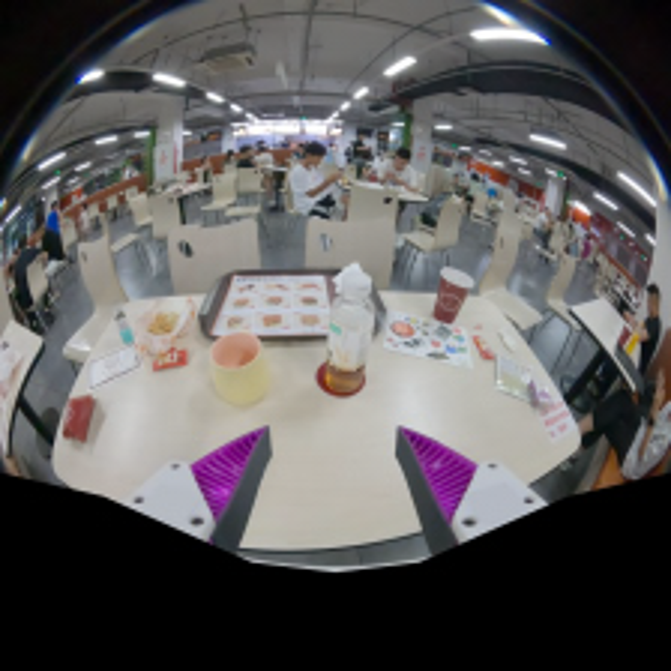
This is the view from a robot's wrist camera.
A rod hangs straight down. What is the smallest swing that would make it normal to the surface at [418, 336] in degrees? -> around 1°
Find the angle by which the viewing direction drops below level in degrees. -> around 40°
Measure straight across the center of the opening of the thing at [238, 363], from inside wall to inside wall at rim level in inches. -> around 3.1 in
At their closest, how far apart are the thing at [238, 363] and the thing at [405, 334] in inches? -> around 10.2 in
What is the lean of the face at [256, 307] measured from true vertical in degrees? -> around 90°
